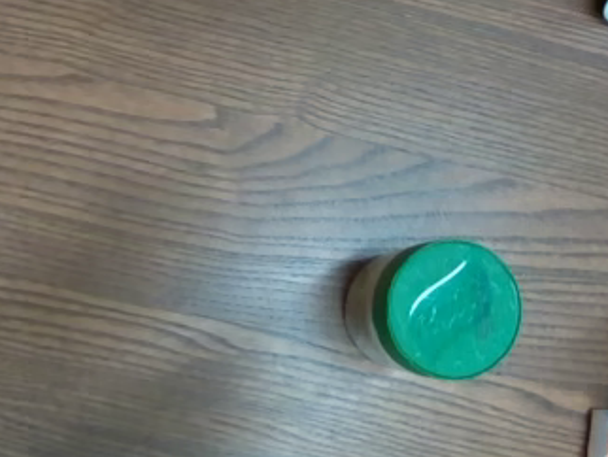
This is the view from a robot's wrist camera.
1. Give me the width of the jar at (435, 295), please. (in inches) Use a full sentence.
A gripper closing on the jar at (435, 295) needs an opening of about 2.4 inches.
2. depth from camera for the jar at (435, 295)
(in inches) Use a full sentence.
The jar at (435, 295) appears at a camera distance of 11.0 inches.
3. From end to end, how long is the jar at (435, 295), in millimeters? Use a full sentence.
End to end, the jar at (435, 295) spans about 91 millimeters.
